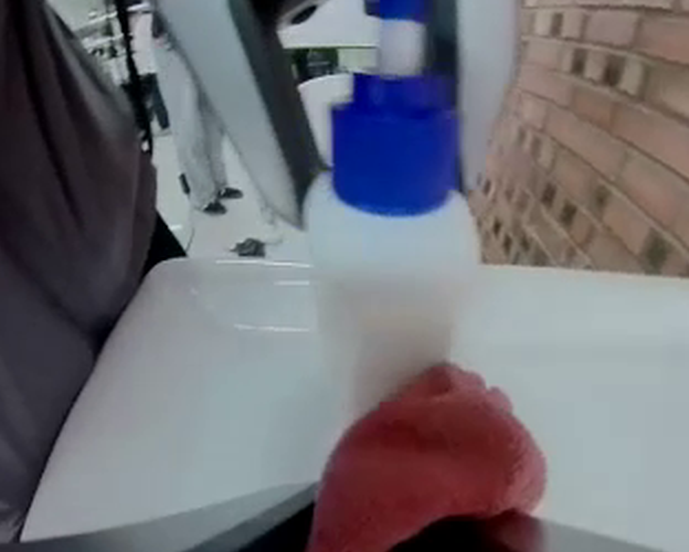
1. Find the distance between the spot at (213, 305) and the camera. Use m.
The range from the camera to the spot at (213, 305) is 0.196 metres.
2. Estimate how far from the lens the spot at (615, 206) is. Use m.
From where the picture was taken, the spot at (615, 206) is about 0.403 metres away.
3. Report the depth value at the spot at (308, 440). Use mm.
From the viewpoint of this photo, the spot at (308, 440) is 139 millimetres away.
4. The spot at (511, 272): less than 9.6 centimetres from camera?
no
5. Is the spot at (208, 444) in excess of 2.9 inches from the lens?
yes
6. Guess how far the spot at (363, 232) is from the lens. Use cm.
From the viewpoint of this photo, the spot at (363, 232) is 7.6 centimetres away.
